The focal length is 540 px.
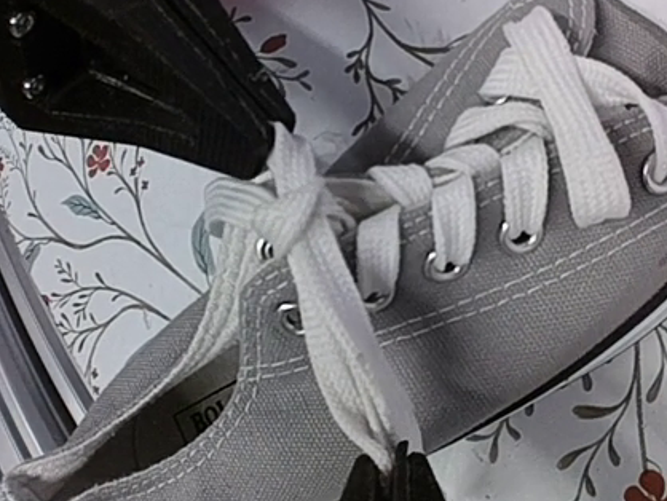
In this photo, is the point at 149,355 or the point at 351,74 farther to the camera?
the point at 351,74

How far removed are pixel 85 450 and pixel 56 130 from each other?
0.262ft

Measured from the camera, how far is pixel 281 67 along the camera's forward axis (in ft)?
0.64

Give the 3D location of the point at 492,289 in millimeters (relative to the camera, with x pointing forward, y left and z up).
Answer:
(105, -31, -8)

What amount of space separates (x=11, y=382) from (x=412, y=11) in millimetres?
242

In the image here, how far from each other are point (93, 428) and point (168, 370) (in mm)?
27

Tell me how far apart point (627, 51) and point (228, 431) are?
0.12 metres

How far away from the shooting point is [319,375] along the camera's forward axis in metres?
0.10

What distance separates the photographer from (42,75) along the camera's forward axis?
11.4 cm

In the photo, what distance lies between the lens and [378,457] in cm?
9.1

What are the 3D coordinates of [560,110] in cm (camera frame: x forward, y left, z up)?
(9.3, -4.2, 2.6)

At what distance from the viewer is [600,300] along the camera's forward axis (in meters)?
0.10

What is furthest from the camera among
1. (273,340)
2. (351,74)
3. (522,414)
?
(351,74)

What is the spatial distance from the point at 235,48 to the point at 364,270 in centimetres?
5.1

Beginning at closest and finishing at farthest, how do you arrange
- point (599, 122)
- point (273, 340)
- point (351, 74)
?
point (599, 122) < point (273, 340) < point (351, 74)

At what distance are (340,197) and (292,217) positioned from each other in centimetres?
1.2

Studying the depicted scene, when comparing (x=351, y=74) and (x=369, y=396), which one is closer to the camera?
(x=369, y=396)

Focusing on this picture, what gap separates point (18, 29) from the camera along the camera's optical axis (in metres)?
0.10

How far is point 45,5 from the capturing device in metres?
0.09

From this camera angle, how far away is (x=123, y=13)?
90mm

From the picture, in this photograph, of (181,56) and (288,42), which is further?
(288,42)

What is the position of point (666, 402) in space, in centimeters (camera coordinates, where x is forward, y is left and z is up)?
(12.4, -8.8, -4.3)

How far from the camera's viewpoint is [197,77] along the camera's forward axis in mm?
98
